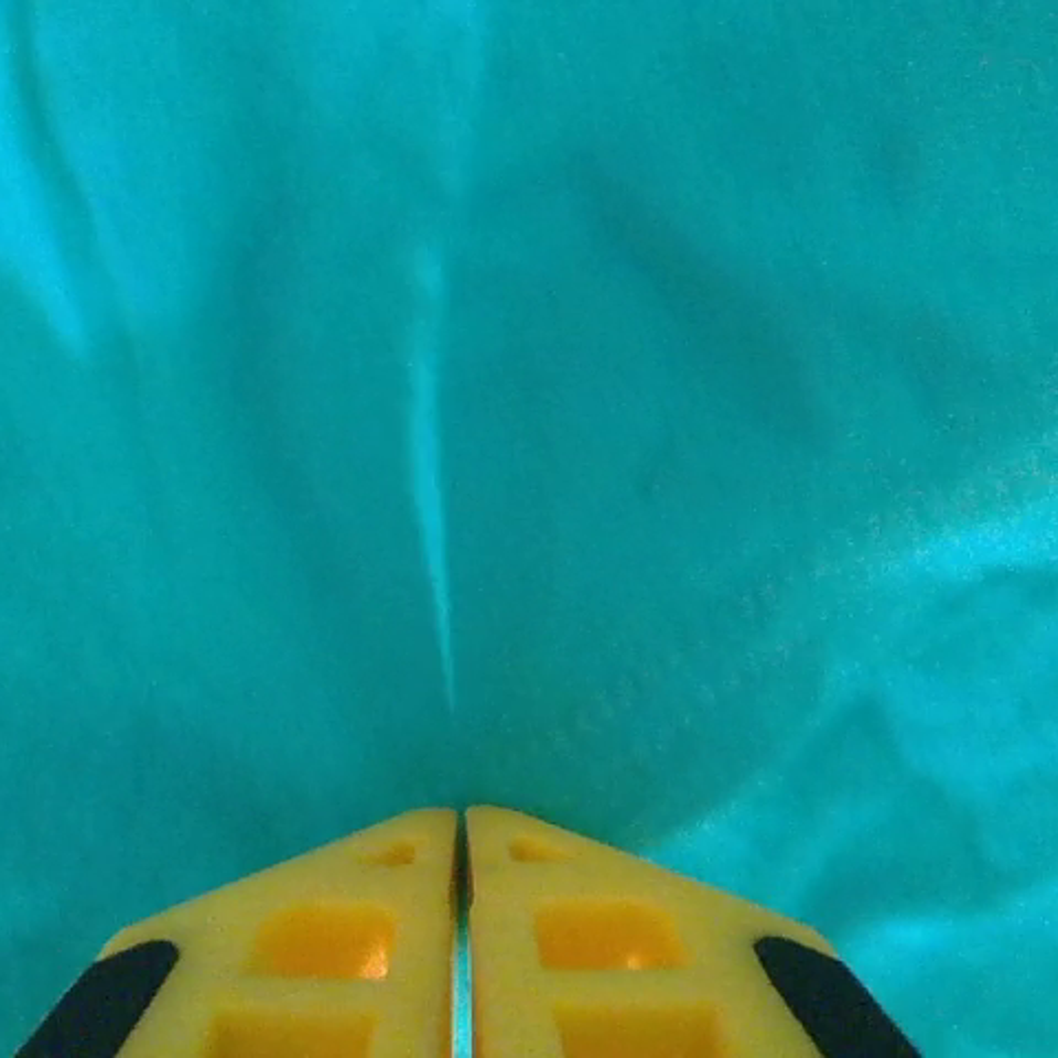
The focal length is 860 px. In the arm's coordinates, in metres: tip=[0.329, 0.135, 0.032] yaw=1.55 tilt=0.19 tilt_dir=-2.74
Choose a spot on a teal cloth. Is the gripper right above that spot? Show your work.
Teal cloth: pixel (406, 331)
Where the gripper would land: (466, 805)
Offset right in the image ≈ -0.007 m
Offset up in the image ≈ 0.054 m
Image right, in the arm's axes = (cos(yaw), sin(yaw)) = (cos(1.55), sin(1.55)) = (0.021, 1.000)
Image up, in the arm's axes = (-sin(yaw), cos(yaw)) = (-1.000, 0.021)
Move = offset right × image right + offset up × image up = -0.007 × (0.021, 1.000) + 0.054 × (-1.000, 0.021) = (-0.054, -0.006) m
Goal = tip + move = (0.329, 0.135) + (-0.054, -0.006) = (0.275, 0.129) m
Length of the move = √((-0.054)² + (-0.006)²) = 0.054 m
Lined up (within 0.02 m)? 0.054 ≥ 0.02, so no
